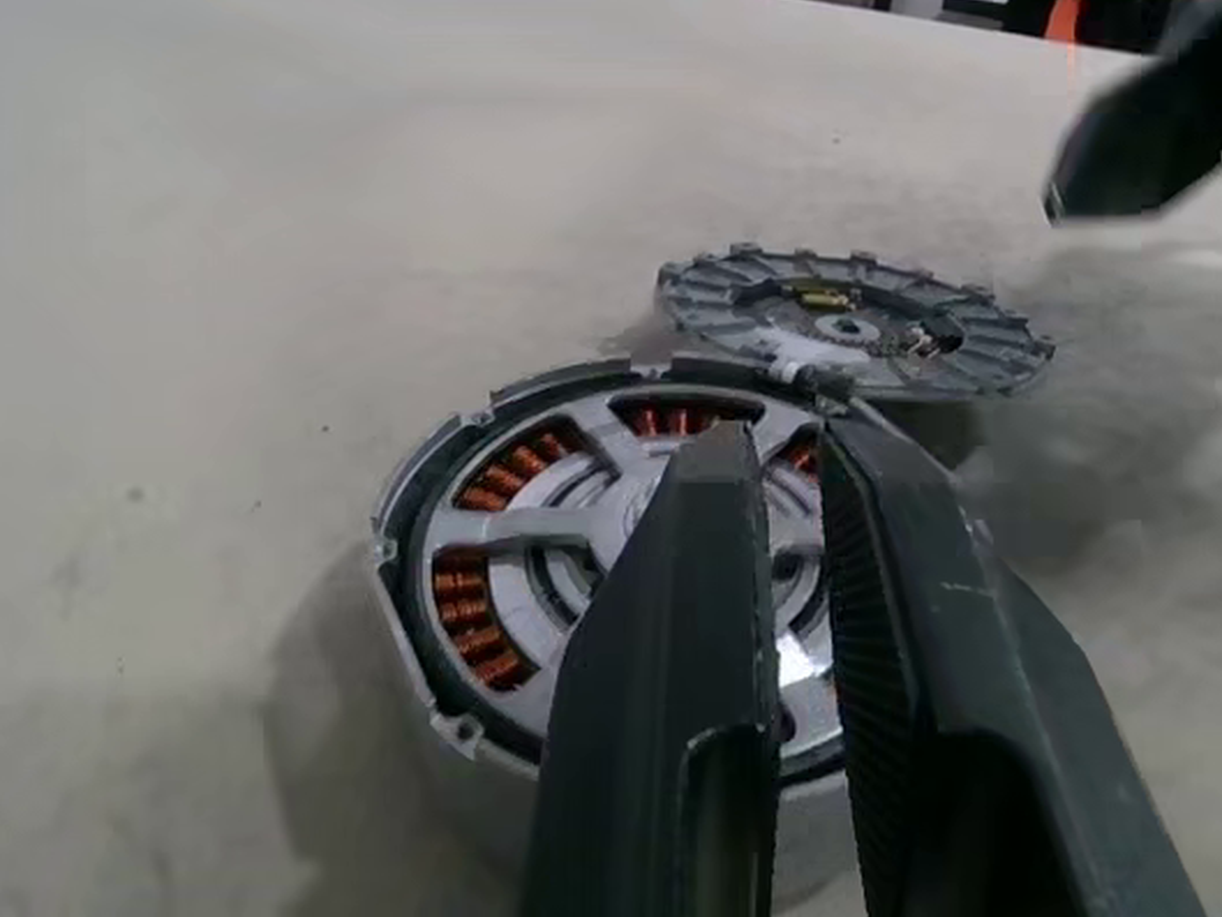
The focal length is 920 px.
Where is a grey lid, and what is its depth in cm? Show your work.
Location: (911, 336)
Edges: (661, 268), (1037, 373)
Size in pixels = sqrt((1037 - 661)^2 + (373 - 268)^2) = 390 px
Physical size ≈ 9.2 cm
Distance from the camera = focal length * physical size / size in pixels = 920 * 9.2 / 390 = 21.7 cm
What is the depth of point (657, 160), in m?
0.340
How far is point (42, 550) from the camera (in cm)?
16.3
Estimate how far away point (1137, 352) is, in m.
0.248
